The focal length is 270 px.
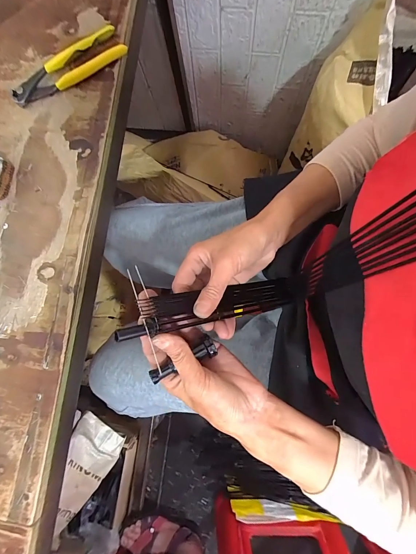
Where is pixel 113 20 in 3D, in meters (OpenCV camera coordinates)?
(-0.133, -0.361, 0.369)

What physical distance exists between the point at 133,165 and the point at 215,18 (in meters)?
0.363

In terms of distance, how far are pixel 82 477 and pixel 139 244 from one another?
2.151 feet

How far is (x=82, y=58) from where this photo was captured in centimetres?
36.1

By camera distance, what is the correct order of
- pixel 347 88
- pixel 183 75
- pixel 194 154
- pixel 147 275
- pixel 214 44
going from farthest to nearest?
1. pixel 194 154
2. pixel 183 75
3. pixel 214 44
4. pixel 347 88
5. pixel 147 275

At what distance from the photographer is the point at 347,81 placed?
550 millimetres

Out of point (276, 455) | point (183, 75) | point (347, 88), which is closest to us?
point (276, 455)

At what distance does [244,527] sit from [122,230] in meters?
0.931

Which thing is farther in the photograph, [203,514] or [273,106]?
[203,514]

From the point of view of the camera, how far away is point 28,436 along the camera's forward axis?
30.4 cm

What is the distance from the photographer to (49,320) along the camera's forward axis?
0.323 m

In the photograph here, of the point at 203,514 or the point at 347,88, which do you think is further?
the point at 203,514

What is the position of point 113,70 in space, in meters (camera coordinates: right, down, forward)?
(-0.130, -0.284, 0.360)

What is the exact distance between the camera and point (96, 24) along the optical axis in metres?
0.368

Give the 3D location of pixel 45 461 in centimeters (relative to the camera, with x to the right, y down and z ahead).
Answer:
(-18.5, 21.0, 30.4)

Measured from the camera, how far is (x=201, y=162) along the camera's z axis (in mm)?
882

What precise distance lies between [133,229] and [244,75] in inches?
22.84

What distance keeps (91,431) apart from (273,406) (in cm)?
63.6

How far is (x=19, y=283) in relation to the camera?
33.3 centimetres

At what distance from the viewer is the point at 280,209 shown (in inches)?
11.04

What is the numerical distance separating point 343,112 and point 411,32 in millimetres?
241

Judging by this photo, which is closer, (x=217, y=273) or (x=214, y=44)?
(x=217, y=273)

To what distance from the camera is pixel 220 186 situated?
936 millimetres
